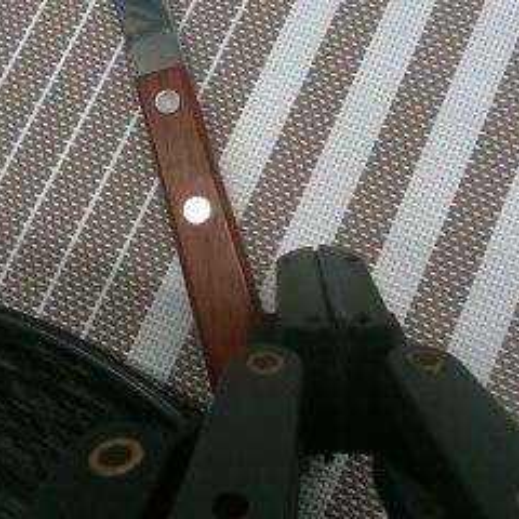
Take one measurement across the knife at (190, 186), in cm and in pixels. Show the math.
Physical size ≈ 1.4 cm
Endpoints: (162, 194), (221, 179)
Apparent size = √((221 − 162)² + (194 − 179)²) = 61 px
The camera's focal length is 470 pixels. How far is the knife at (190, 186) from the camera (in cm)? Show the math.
Depth = focal length × physical size ÷ apparent size = 470 × 1.4 ÷ 61 = 10.8 cm
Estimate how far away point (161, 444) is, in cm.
5.7
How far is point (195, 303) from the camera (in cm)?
10.2
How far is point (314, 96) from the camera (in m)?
0.118
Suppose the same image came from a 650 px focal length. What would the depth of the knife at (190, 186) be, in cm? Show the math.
Depth = focal length × physical size ÷ apparent size = 650 × 1.4 ÷ 61 = 14.9 cm
